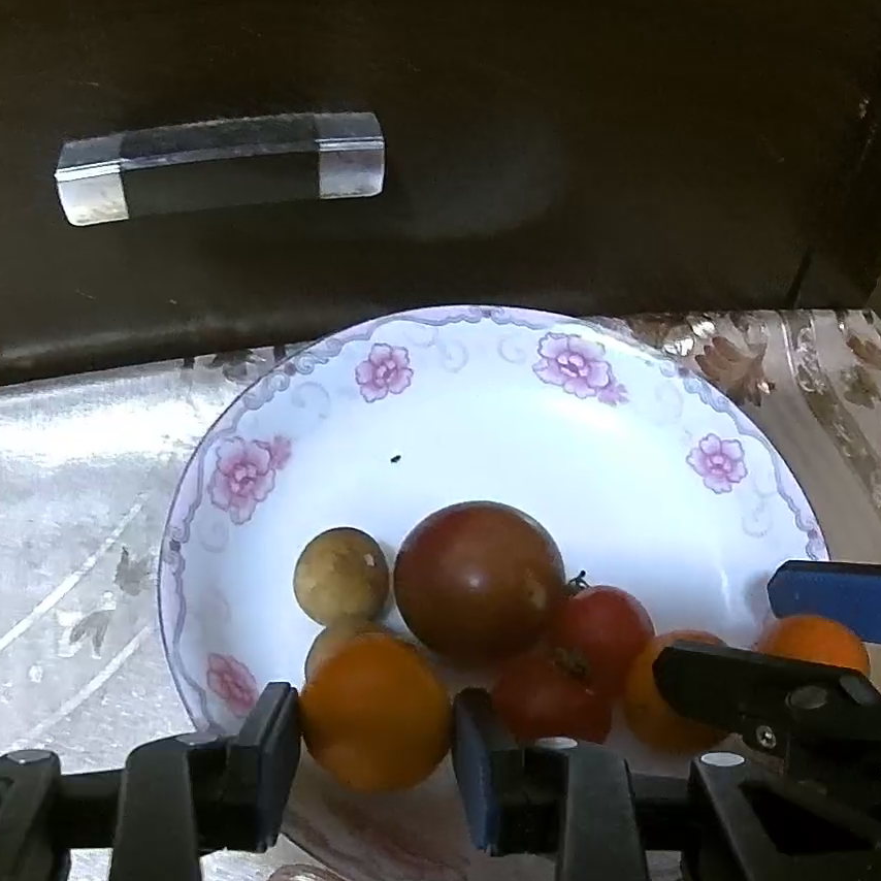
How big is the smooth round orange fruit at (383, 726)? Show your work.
Physical size: about 3.0 cm
Edges: (328, 657), (423, 777)
Size in the image = sqrt((423 - 328)^2 + (777 - 657)^2) = 153 px
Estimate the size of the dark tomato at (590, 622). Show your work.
Physical size: about 2.3 cm
Edges: (564, 601), (635, 660)
Size in the image = sqrt((635 - 564)^2 + (660 - 601)^2) = 92 px
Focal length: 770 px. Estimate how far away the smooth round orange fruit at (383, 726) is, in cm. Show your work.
Distance = focal length * physical size / size in the image = 770 * 3.0 / 153 = 15.1 cm
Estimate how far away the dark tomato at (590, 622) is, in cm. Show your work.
Distance = focal length * physical size / size in the image = 770 * 2.3 / 92 = 19.2 cm
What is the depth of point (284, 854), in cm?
18.0
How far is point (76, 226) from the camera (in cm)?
20.8
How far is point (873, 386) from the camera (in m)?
0.28
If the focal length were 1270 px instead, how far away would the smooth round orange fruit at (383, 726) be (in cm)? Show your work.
Distance = focal length * physical size / size in the image = 1270 * 3.0 / 153 = 24.9 cm
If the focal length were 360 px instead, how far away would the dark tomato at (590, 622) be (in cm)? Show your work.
Distance = focal length * physical size / size in the image = 360 * 2.3 / 92 = 9.0 cm
